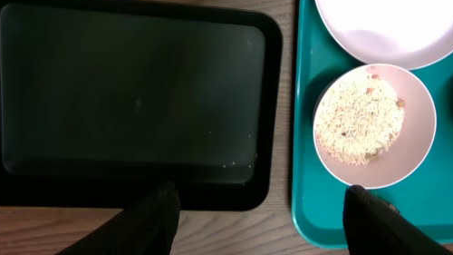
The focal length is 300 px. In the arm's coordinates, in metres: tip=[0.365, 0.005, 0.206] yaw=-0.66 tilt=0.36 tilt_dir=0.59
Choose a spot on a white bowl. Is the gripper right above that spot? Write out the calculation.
White bowl: at (377, 174)
Going straight down, the gripper lands at: (238, 101)
Error right in the picture ≈ 0.140 m
Error up in the picture ≈ -0.073 m
Picture right, in the arm's axes = (cos(yaw), sin(yaw)) = (cos(-0.66), sin(-0.66)) = (0.790, -0.613)
Picture up, in the arm's axes = (-sin(yaw), cos(yaw)) = (0.613, 0.790)
Move = error right × picture right + error up × picture up = 0.140 × (0.790, -0.613) + (-0.073) × (0.613, 0.790) = (0.066, -0.143) m
Goal = tip + move = (0.365, 0.005) + (0.066, -0.143) = (0.431, -0.138) m
Length of the move = √(0.066² + (-0.143)²) = 0.157 m
Lined up (within 0.02 m)? 0.157 ≥ 0.02, so no
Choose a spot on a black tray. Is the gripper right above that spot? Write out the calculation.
Black tray: at (128, 85)
Going straight down, the gripper lands at: (238, 101)
Error right in the picture ≈ -0.108 m
Error up in the picture ≈ 0.016 m
Picture right, in the arm's axes = (cos(yaw), sin(yaw)) = (cos(-0.66), sin(-0.66)) = (0.790, -0.613)
Picture up, in the arm's axes = (-sin(yaw), cos(yaw)) = (0.613, 0.790)
Move = error right × picture right + error up × picture up = -0.108 × (0.790, -0.613) + 0.016 × (0.613, 0.790) = (-0.076, 0.079) m
Goal = tip + move = (0.365, 0.005) + (-0.076, 0.079) = (0.289, 0.084) m
Length of the move = √((-0.076)² + 0.079²) = 0.110 m
Lined up (within 0.02 m)? 0.110 ≥ 0.02, so no
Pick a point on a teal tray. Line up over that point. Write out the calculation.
Teal tray: at (452, 200)
Going straight down, the gripper lands at: (238, 101)
Error right in the picture ≈ 0.256 m
Error up in the picture ≈ -0.123 m
Picture right, in the arm's axes = (cos(yaw), sin(yaw)) = (cos(-0.66), sin(-0.66)) = (0.790, -0.613)
Picture up, in the arm's axes = (-sin(yaw), cos(yaw)) = (0.613, 0.790)
Move = error right × picture right + error up × picture up = 0.256 × (0.790, -0.613) + (-0.123) × (0.613, 0.790) = (0.127, -0.254) m
Goal = tip + move = (0.365, 0.005) + (0.127, -0.254) = (0.492, -0.249) m
Length of the move = √(0.127² + (-0.254)²) = 0.284 m
Lined up before moving (within 0.02 m)? 0.284 ≥ 0.02, so no
